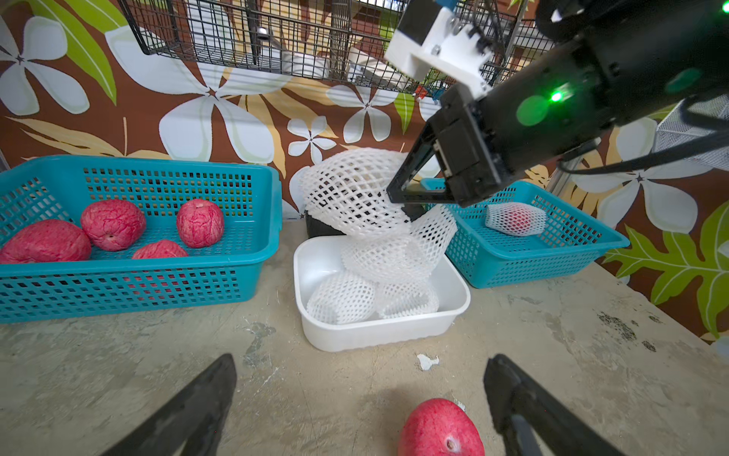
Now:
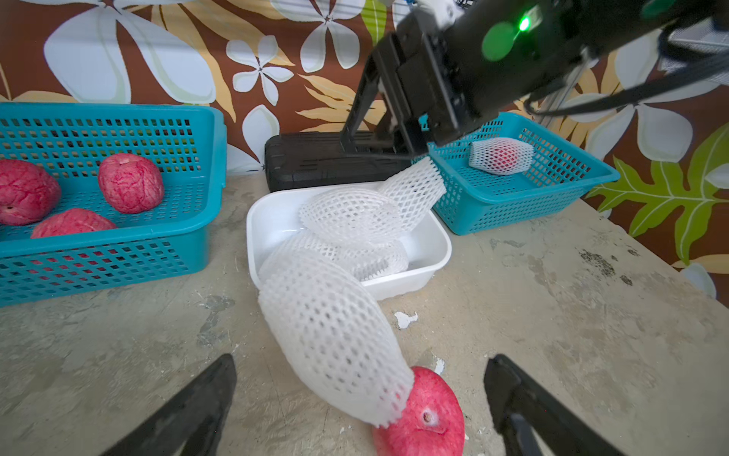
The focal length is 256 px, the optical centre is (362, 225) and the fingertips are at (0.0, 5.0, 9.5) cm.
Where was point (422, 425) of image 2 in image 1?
[446, 450]
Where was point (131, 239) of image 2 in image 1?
[209, 265]
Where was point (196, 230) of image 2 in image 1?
[258, 262]
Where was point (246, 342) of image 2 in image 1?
[284, 366]
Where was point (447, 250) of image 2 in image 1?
[466, 297]
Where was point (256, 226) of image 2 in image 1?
[301, 264]
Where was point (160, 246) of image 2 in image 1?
[227, 274]
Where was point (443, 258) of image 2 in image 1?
[463, 305]
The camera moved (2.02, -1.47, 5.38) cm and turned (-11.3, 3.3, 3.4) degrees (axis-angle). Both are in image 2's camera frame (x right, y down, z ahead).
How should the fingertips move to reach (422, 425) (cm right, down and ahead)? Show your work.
Same point in image 1: (446, 450)
Lens distortion: small
Corrected for the turn = (446, 450) rotated by (11.3, -3.3, -3.4) degrees = (430, 366)
Shift in y = 366 − 425 = -59 px
Pixels from centre = 366 − 225 = 141 px
Depth = (focal length × move down − pixels from centre × move ahead) / shift = (256 × (-1.47) − 141 × 5.38) / (-59) = (-376.32 − 758.58) / (-59) = -1134.9 / (-59) = 19.2 cm
Right of the camera ≈ 4.5 cm
Down from the camera ≈ 14.1 cm
From the fingertips = (right, down, depth) − fingertips = (4.5, 14.1, 19.2) − (0.0, 5.0, 9.5) = (4.5, 9.1, 9.7) cm
If I closed now, would that point be between the fingertips? no
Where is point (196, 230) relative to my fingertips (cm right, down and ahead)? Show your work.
Same point in image 1: (258, 262)
Lens distortion: small
Corrected for the turn = (258, 262) rotated by (11.3, -3.3, -3.4) degrees = (243, 218)
Shift in x = 243 − 196 = 47 px
Pixels from centre = 243 − 362 = -119 px
Depth = (focal length × move right − pixels from centre × move ahead) / shift = (256 × 2.02 − (-119) × 5.38) / 47 = (517.12 − (-640.22)) / 47 = 1157.34 / 47 = 24.6 cm
Right of the camera = (x − centre x) × depth / focal length = (196 − 362) × 24.6 / 256 = -16.0 cm
Down from the camera = (y − centre y) × depth / focal length = (230 − 225) × 24.6 / 256 = 0.5 cm
From the fingertips = (right, down, depth) − fingertips = (-16.0, 0.5, 24.6) − (0.0, 5.0, 9.5) = (-16.0, -4.5, 15.1) cm
If I closed now, would that point be between the fingertips? no
